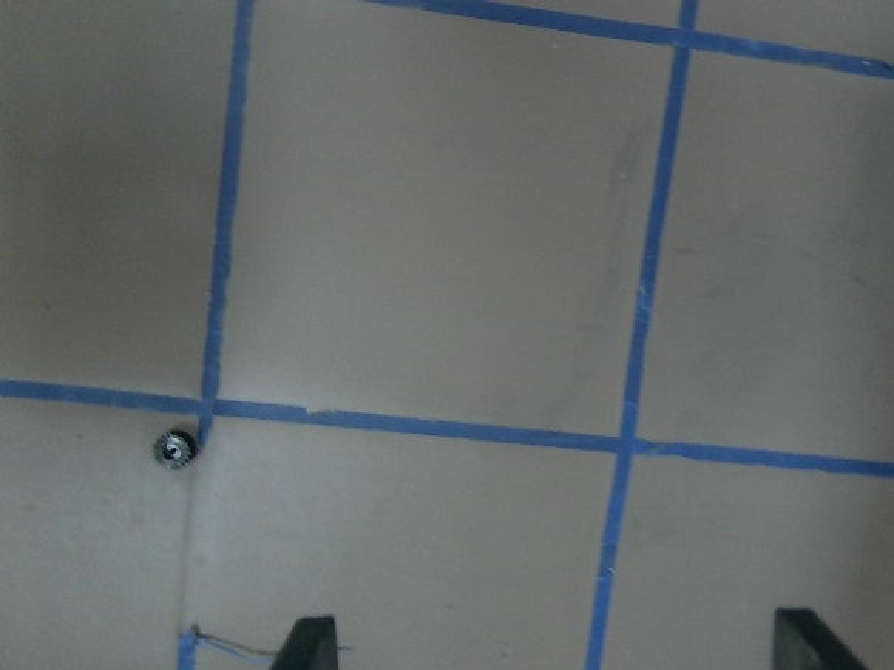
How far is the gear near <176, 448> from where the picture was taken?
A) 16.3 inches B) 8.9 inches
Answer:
A
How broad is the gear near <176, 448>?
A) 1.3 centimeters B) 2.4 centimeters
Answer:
B
